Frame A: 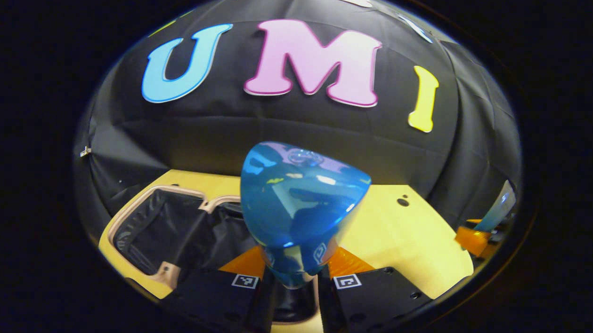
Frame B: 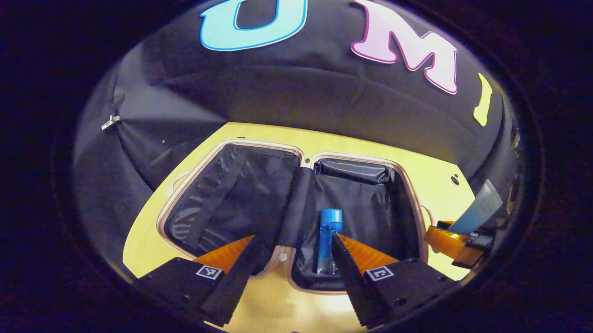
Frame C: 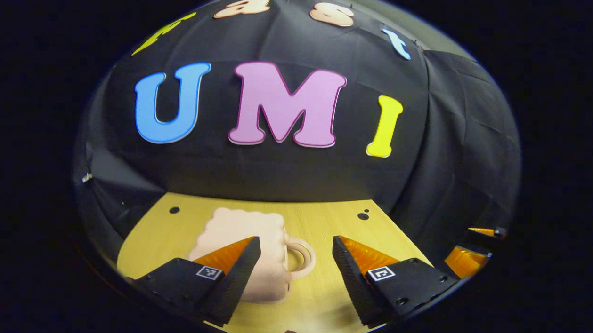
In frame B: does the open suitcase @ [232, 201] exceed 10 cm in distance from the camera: yes
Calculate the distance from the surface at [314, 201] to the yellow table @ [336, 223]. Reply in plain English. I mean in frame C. It's about 16.9 cm.
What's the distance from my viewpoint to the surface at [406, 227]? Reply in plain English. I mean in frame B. It's about 20.7 cm away.
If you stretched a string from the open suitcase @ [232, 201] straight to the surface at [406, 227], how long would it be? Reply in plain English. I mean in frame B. About 33.2 cm apart.
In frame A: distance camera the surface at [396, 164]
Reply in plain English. 49.8 cm, roughly.
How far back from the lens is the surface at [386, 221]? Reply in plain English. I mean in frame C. Looks like 57.9 cm.
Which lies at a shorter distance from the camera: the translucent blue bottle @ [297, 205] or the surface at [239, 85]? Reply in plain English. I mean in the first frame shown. The translucent blue bottle @ [297, 205], I think.
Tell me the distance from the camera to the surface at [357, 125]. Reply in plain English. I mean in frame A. 40.0 cm from the camera.
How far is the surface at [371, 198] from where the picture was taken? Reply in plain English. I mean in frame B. Approximately 31.0 cm.
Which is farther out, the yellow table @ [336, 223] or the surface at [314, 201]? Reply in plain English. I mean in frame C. The surface at [314, 201] is farther.
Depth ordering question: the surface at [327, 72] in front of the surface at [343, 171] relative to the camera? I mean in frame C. yes
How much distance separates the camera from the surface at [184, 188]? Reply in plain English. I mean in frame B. It's about 23.8 cm away.
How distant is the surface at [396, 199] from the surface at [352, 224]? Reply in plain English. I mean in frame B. 12.5 cm or so.
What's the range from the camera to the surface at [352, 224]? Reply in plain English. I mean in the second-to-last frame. Its depth is about 26.0 cm.
